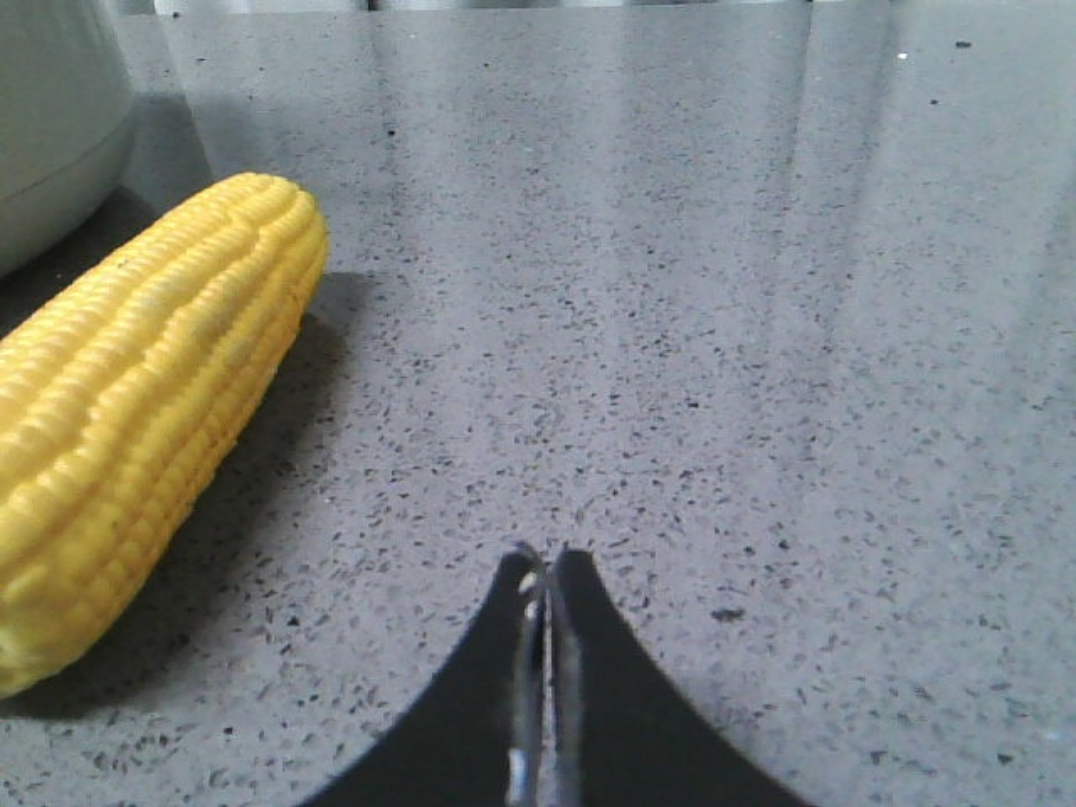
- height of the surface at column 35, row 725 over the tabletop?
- Its height is 0.0 inches.
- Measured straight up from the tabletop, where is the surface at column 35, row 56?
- Its height is 2.7 inches.
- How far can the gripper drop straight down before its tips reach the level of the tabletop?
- The tips are 1.5 inches up.
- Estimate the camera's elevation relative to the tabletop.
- The camera is at 5.3 inches.
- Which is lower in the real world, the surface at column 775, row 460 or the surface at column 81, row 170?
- The surface at column 775, row 460 is lower.
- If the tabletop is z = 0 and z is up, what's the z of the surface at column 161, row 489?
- It's 1.1 inches up.
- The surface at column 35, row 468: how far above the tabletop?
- It's 1.7 inches up.
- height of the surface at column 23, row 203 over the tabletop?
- It's 1.3 inches up.
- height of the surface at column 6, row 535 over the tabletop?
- Its height is 1.6 inches.
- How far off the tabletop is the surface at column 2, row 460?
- Its height is 1.8 inches.
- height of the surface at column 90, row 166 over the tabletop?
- It's 1.3 inches up.
